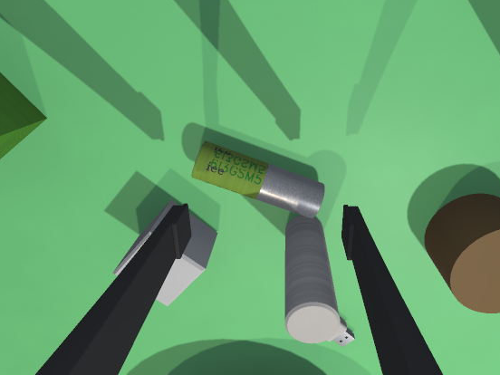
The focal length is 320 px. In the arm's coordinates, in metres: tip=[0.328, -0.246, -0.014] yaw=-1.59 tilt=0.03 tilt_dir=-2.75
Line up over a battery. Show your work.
Battery: at (258, 179)
Going straight down, the gripper lands at: (269, 189)
Gap right in the picture ≈ -0.006 m
Gap up in the picture ≈ 0.005 m
Picture right, in the arm's axes = (cos(yaw), sin(yaw)) = (cos(-1.59), sin(-1.59)) = (-0.019, -1.000)
Picture up, in the arm's axes = (-sin(yaw), cos(yaw)) = (1.000, -0.019)
Move = gap right × picture right + gap up × picture up = -0.006 × (-0.019, -1.000) + 0.005 × (1.000, -0.019) = (0.005, 0.006) m
Goal = tip + move = (0.328, -0.246) + (0.005, 0.006) = (0.333, -0.240) m
Distance to move = √(0.005² + 0.006²) = 0.008 m
Lined up before the move (within 0.02 m)? 0.008 < 0.02, so yes
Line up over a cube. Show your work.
Cube: at (182, 266)
Going straight down, the gripper lands at: (269, 189)
Gap right in the picture ≈ -0.045 m
Gap up in the picture ≈ -0.038 m
Picture right, in the arm's axes = (cos(yaw), sin(yaw)) = (cos(-1.59), sin(-1.59)) = (-0.019, -1.000)
Picture up, in the arm's axes = (-sin(yaw), cos(yaw)) = (1.000, -0.019)
Move = gap right × picture right + gap up × picture up = -0.045 × (-0.019, -1.000) + (-0.038) × (1.000, -0.019) = (-0.037, 0.046) m
Goal = tip + move = (0.328, -0.246) + (-0.037, 0.046) = (0.291, -0.200) m
Distance to move = √((-0.037)² + 0.046²) = 0.059 m
Lined up before the move (within 0.02 m)? 0.059 ≥ 0.02, so no
